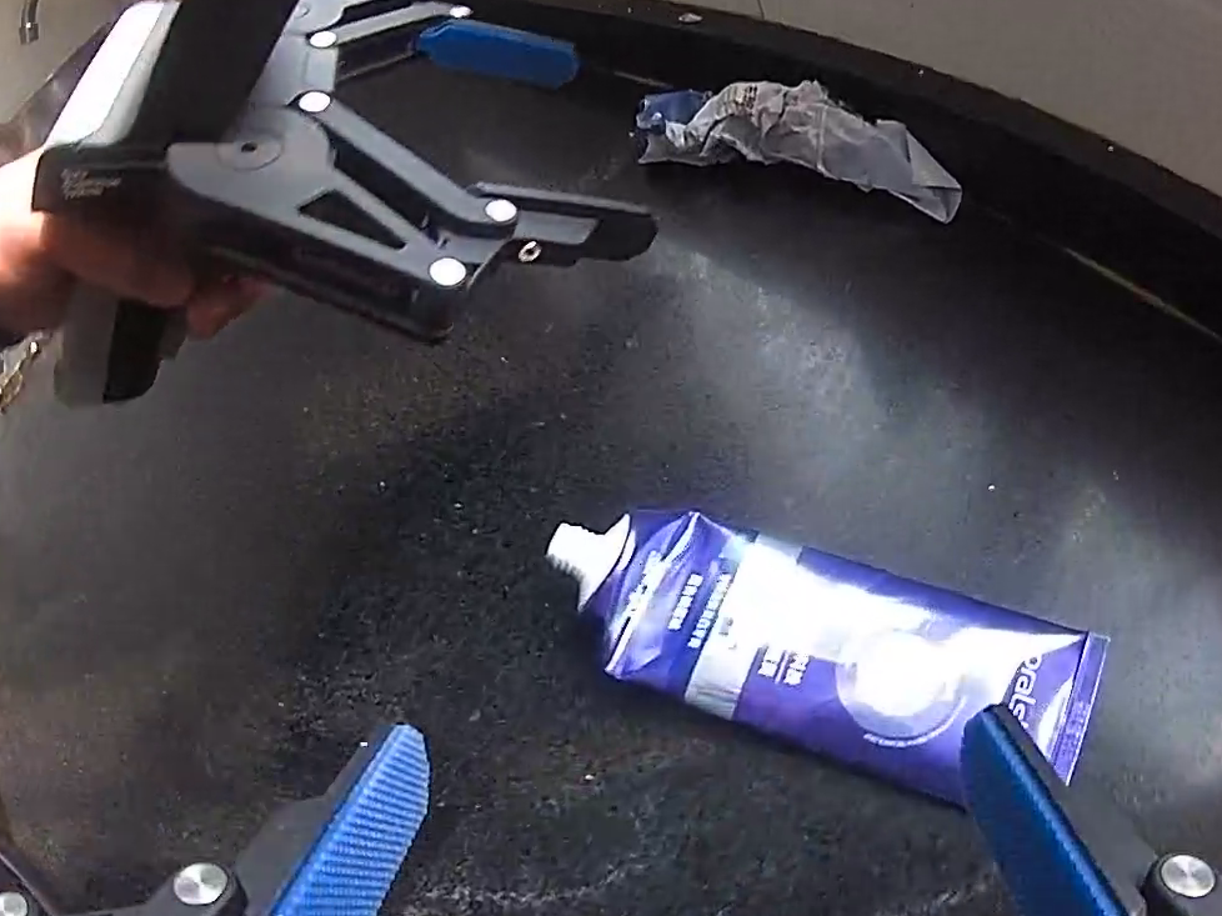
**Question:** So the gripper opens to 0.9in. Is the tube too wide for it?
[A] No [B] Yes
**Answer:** B

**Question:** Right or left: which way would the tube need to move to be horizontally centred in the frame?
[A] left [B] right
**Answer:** A

